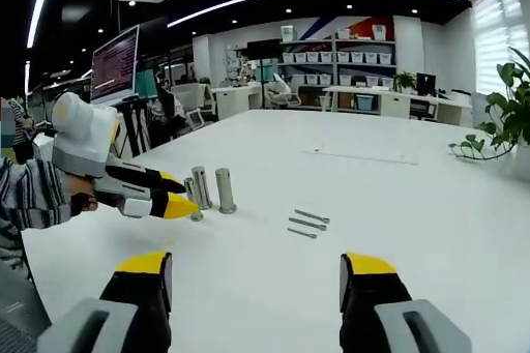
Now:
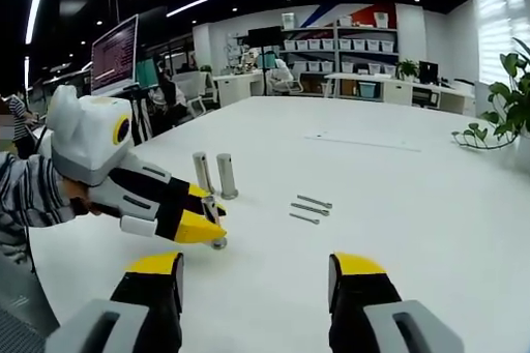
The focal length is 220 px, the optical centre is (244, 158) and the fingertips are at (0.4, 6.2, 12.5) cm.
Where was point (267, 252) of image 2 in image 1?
[264, 265]
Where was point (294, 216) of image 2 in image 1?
[291, 231]
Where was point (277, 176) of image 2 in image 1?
[275, 190]
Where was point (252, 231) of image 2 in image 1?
[249, 245]
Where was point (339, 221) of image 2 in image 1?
[336, 234]
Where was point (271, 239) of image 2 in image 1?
[269, 253]
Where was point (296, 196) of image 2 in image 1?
[294, 210]
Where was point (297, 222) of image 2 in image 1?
[295, 237]
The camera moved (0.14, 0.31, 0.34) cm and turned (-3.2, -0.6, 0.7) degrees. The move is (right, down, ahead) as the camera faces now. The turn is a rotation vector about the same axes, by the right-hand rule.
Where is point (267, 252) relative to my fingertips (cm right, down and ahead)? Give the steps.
Same point in image 1: (264, 265)
Lens distortion: small
With the camera's turn undone = (264, 265) rotated by (3.2, 0.6, -0.7) degrees = (267, 250)
Shift in y = 250 − 252 = -2 px, too small to triangulate
Depth by eye ≈ 21.6 cm
Right of the camera ≈ 2.4 cm
Down from the camera ≈ 9.8 cm
Offset = (right, down, depth) − fingertips = (2.4, 9.8, 21.6) − (0.4, 6.2, 12.5) = (2.0, 3.6, 9.1) cm
Between the fingers? no
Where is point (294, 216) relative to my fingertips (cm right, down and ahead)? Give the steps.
Same point in image 1: (291, 231)
Lens distortion: small
With the camera's turn undone = (291, 231) rotated by (3.2, 0.6, -0.7) degrees = (293, 217)
Shift in x = 293 − 294 = -1 px, too small to triangulate
Depth by eye ≈ 26.3 cm
Right of the camera ≈ 6.3 cm
Down from the camera ≈ 7.2 cm
Offset = (right, down, depth) − fingertips = (6.3, 7.2, 26.3) − (0.4, 6.2, 12.5) = (5.9, 1.0, 13.8) cm
Between the fingers? no
